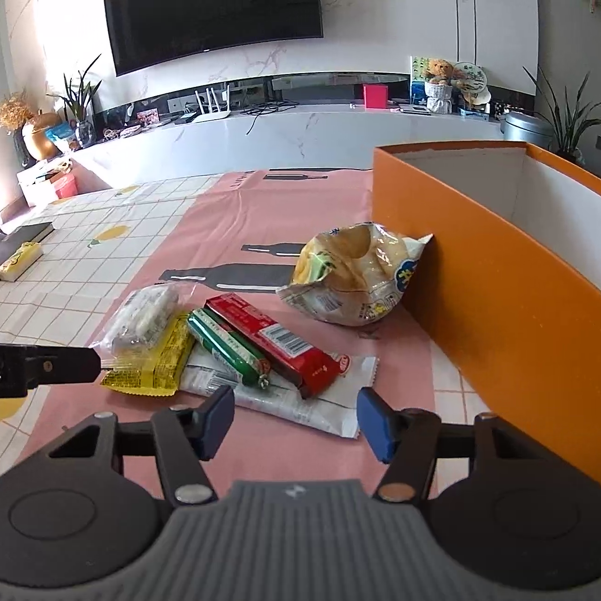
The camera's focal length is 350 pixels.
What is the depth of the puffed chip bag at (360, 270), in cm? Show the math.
Physical span: about 7.6 cm
Endpoints: (307, 243), (403, 293)
Span in pixels = sqrt((403 - 307)^2 + (293 - 243)^2) = 108 px
Depth = focal length * physical span / span in pixels = 350 * 7.6 / 108 = 24.6 cm
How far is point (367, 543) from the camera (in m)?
0.044
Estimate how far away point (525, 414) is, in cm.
16.9
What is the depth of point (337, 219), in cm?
40.1
